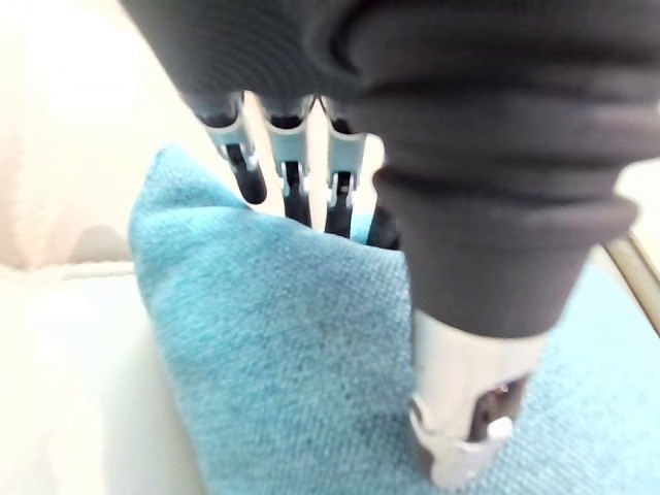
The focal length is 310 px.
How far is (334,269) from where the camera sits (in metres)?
0.109

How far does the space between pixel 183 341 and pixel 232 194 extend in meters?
0.064

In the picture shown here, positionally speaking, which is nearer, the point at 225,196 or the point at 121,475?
the point at 121,475

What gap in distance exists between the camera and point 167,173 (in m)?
0.131

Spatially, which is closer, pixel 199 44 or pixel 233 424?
pixel 199 44

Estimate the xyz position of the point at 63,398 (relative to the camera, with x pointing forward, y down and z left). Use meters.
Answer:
(0.106, 0.048, 0.094)

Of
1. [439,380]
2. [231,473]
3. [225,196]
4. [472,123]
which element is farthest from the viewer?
[225,196]

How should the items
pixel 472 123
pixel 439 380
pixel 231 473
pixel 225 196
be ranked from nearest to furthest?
1. pixel 472 123
2. pixel 439 380
3. pixel 231 473
4. pixel 225 196

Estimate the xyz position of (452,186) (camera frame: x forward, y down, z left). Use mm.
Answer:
(50, -11, -18)

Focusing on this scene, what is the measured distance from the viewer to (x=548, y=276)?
0.174ft

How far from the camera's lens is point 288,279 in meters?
0.109

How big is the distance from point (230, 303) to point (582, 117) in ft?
0.351

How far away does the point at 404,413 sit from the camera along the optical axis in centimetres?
8.4

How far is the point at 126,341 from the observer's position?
12.3 centimetres

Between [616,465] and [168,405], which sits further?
[168,405]

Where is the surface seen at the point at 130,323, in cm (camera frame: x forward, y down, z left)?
(12.8, 2.7, 8.5)

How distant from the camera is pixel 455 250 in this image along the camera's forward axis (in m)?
0.054

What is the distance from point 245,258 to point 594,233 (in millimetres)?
100

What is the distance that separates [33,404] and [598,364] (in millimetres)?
178

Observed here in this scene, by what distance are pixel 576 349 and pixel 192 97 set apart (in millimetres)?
131

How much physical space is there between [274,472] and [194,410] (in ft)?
0.139

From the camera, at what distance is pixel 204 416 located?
0.108 metres

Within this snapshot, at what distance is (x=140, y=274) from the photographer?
0.434 feet
